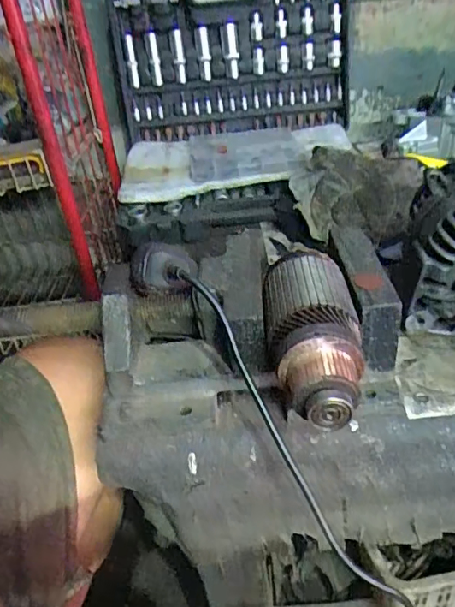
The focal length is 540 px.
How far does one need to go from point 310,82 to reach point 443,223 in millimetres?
513

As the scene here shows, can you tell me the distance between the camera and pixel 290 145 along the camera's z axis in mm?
805

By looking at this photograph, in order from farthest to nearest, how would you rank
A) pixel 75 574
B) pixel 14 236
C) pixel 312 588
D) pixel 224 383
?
pixel 14 236
pixel 312 588
pixel 75 574
pixel 224 383

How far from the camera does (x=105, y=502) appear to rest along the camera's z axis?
1.836 feet

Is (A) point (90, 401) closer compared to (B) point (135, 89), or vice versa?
(A) point (90, 401)

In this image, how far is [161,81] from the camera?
866mm

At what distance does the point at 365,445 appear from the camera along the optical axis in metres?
0.441

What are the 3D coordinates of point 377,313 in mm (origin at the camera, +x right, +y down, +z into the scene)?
(119, 8, 422)

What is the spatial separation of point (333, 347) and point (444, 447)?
0.156 m

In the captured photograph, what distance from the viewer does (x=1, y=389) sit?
495 mm

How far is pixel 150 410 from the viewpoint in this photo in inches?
18.05

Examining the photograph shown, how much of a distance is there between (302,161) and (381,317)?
0.371m

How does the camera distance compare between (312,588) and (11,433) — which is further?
(312,588)

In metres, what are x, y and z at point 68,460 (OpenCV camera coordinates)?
(-0.144, 0.142, 0.488)

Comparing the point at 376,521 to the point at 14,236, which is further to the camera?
the point at 14,236

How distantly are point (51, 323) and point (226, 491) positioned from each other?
0.708 feet

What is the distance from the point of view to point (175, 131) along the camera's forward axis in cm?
89.2

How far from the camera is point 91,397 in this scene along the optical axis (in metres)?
0.520

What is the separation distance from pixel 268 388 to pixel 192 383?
0.216 ft

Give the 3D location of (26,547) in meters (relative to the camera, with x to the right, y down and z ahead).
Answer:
(-0.169, 0.206, 0.455)

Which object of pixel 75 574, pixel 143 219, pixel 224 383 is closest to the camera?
pixel 224 383

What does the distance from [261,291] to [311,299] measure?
0.061 meters

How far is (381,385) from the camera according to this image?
0.459 m
